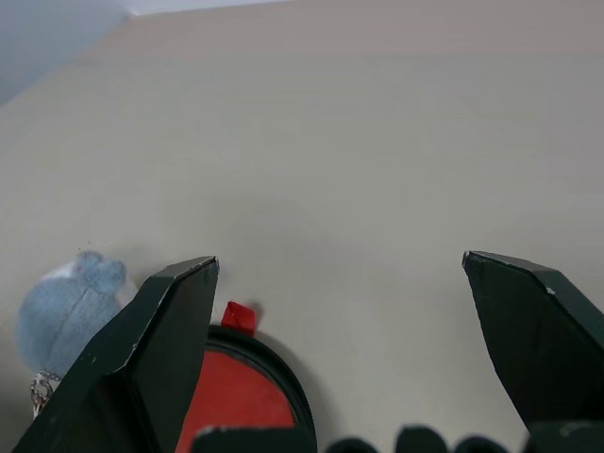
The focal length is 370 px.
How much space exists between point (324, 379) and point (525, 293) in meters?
0.176

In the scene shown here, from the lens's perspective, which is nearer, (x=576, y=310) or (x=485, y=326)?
(x=576, y=310)

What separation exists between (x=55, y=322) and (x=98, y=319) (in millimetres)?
25

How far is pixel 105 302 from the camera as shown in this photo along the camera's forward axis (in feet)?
0.771

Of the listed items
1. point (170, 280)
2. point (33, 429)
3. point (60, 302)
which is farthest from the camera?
point (60, 302)

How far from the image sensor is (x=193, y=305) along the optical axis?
84 millimetres

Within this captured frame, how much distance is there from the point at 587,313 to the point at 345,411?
177 mm

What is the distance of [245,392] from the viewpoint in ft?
0.724

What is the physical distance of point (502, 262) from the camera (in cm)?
8.5

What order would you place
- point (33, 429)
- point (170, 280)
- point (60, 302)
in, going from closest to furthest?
point (33, 429) < point (170, 280) < point (60, 302)

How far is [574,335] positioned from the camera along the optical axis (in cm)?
6.3

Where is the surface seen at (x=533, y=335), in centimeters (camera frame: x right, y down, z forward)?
(4.7, 2.2, 7.3)

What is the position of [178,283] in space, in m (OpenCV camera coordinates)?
(-0.024, 0.012, 0.077)

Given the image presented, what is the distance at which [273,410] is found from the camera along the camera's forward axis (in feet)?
0.688

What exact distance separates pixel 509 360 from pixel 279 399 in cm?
15.8

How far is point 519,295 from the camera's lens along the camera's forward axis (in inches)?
3.07

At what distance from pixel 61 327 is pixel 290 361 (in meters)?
0.142

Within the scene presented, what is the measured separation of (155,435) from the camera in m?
0.064

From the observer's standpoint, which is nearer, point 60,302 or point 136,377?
point 136,377

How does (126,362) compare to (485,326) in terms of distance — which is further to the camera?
(485,326)

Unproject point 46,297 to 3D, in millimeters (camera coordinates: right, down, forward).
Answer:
(-158, 45, 233)

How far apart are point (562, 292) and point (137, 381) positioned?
78 mm

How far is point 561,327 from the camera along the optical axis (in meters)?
0.066
